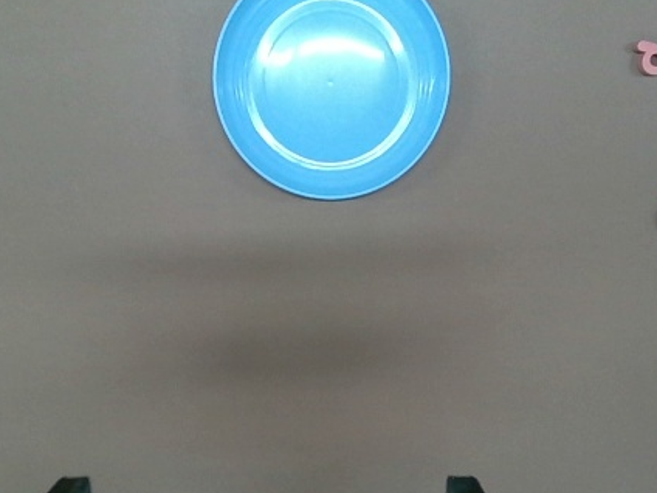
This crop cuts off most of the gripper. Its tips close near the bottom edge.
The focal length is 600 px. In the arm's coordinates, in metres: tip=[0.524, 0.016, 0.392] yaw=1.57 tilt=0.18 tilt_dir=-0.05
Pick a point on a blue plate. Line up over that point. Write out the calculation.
Blue plate: at (333, 73)
Going straight down, the gripper lands at: (300, 217)
Gap right in the picture ~ 0.032 m
Gap up in the picture ~ 0.125 m
Picture right, in the arm's axes = (cos(yaw), sin(yaw)) = (cos(1.57), sin(1.57)) = (0.001, 1.000)
Picture up, in the arm's axes = (-sin(yaw), cos(yaw)) = (-1.000, 0.001)
Move = gap right * picture right + gap up * picture up = 0.032 * (0.001, 1.000) + 0.125 * (-1.000, 0.001) = (-0.125, 0.032) m
New position = tip + move = (0.524, 0.016) + (-0.125, 0.032) = (0.399, 0.048) m
Distance to move = sqrt((-0.125)**2 + 0.032**2) = 0.129 m
Lined up already (within 0.02 m)? 0.129 >= 0.02, so no
